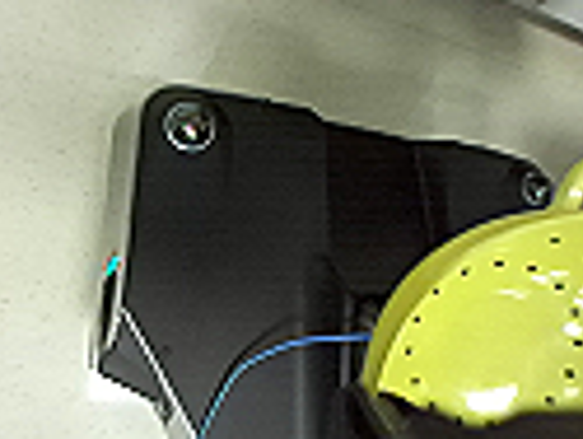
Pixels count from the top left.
> I'm trying to figure out how much farther back the spot at [226, 142] is than the spot at [389, 403]. Any idea? In millimeters, please. Leave out the unit.
329
> Does the spot at [501, 109] lie beyond 500 millimetres of the camera? True or false?
true
> 710 millimetres: is the spot at [557, 137] farther than that from the camera? True or false?
true
> The spot at [324, 25] vs the spot at [11, 137]: how much deeper into the scene is the first? In millimeters, please. Leave out the unit.
237
> Estimate how far from the lens the spot at [62, 259] is. In millimeters, please. Leave out the unit.
665
